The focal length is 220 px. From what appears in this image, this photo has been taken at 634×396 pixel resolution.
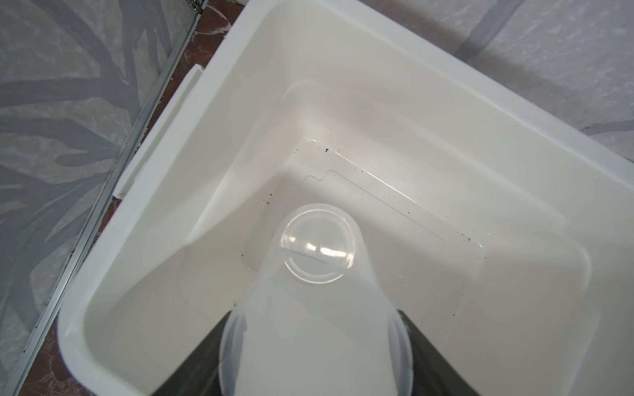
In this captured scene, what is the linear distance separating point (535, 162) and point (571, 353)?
146 millimetres

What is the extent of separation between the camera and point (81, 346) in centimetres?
11.1

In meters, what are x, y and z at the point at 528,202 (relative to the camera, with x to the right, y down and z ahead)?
(0.172, 0.004, 0.179)

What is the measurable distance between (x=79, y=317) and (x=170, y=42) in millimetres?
390

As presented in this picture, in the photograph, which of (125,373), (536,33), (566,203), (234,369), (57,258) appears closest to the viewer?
(234,369)

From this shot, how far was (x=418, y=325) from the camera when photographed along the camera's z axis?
276mm

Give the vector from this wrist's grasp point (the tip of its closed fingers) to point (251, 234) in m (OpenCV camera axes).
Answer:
(-0.081, -0.007, 0.190)

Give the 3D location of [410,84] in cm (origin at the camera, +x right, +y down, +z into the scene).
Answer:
(6.2, -6.9, 14.5)

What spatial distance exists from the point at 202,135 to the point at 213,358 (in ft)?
0.365

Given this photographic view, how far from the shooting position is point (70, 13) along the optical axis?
9.18 inches

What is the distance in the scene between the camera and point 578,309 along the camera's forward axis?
0.571ft

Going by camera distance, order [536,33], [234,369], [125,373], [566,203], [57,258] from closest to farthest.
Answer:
[234,369] → [125,373] → [566,203] → [536,33] → [57,258]

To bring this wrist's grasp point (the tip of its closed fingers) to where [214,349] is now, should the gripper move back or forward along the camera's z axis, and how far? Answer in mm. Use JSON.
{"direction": "back", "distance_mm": 22}

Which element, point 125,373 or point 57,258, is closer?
point 125,373

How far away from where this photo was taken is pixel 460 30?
260mm

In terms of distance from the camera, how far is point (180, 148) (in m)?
0.124

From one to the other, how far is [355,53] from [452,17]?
192 mm

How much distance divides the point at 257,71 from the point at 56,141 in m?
0.292

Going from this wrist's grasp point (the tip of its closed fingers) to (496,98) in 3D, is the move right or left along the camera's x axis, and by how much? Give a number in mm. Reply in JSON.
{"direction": "right", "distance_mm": 102}

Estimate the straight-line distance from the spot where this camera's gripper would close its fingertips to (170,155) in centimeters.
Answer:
11.1

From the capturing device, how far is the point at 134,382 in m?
0.116

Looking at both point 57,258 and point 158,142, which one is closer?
point 158,142

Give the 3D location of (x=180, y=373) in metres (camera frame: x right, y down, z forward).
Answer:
(-0.039, 0.047, 0.063)

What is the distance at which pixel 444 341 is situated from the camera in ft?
0.902

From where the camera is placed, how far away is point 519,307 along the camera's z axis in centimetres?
21.8

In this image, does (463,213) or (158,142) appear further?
(463,213)

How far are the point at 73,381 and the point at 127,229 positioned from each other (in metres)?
0.316
